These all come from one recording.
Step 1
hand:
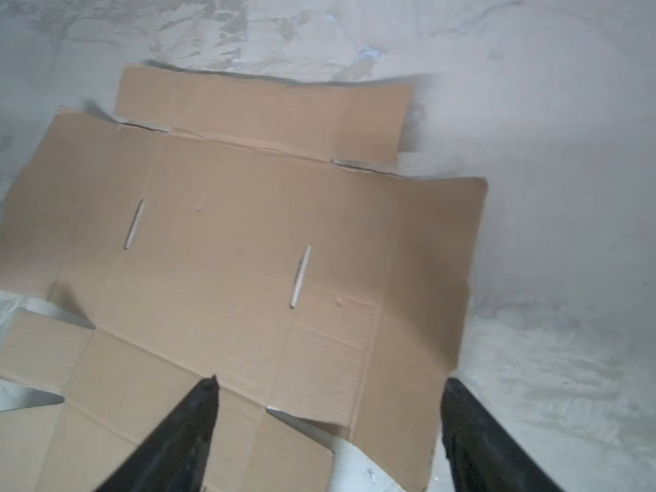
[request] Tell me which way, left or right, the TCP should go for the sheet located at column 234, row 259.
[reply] left
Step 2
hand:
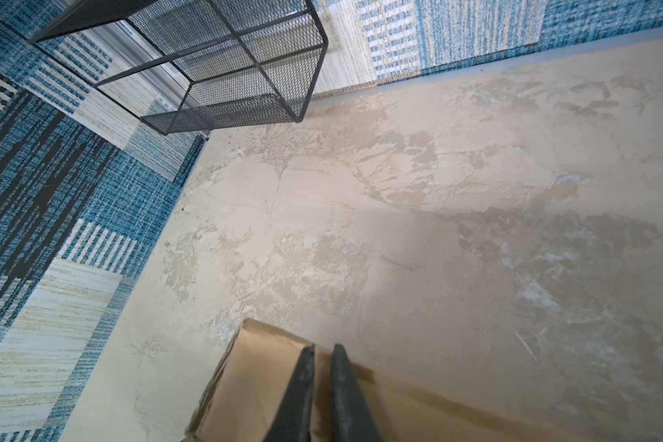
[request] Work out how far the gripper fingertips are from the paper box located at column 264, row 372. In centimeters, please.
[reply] 3.2
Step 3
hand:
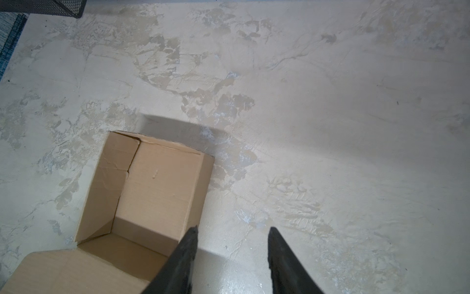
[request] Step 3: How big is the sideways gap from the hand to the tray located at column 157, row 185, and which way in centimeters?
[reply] left: 12.1
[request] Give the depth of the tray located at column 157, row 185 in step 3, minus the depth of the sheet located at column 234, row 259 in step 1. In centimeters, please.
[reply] 4.7
